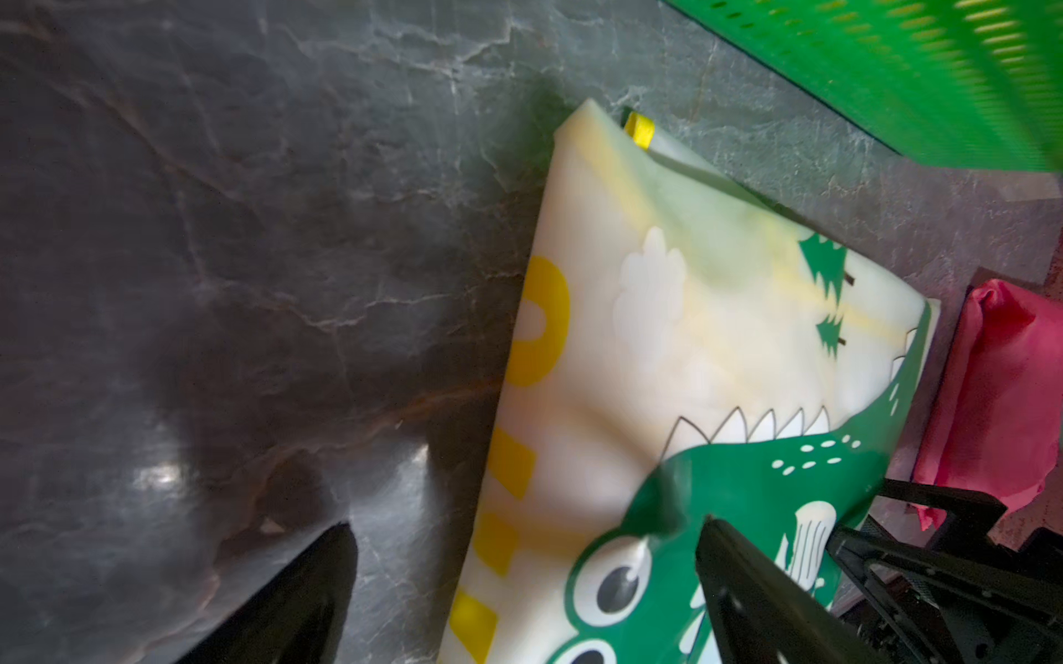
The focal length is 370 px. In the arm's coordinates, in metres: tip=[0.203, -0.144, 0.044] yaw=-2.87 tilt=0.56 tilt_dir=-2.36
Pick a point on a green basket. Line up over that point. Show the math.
Green basket: at (943, 74)
Going straight down, the gripper lands at: (528, 539)
Offset right in the picture ~ 0.144 m
Offset up in the picture ~ 0.120 m
Picture right, in the arm's axes = (cos(yaw), sin(yaw)) = (cos(-2.87), sin(-2.87)) = (-0.963, -0.268)
Picture up, in the arm's axes = (-sin(yaw), cos(yaw)) = (0.268, -0.963)
Move = offset right * picture right + offset up * picture up = 0.144 * (-0.963, -0.268) + 0.120 * (0.268, -0.963) = (-0.107, -0.154) m
Target = tip + move = (0.203, -0.144) + (-0.107, -0.154) = (0.096, -0.298) m
Distance to move = sqrt((-0.107)**2 + (-0.154)**2) = 0.188 m
Lined up before the move (within 0.02 m)? 0.188 >= 0.02, so no
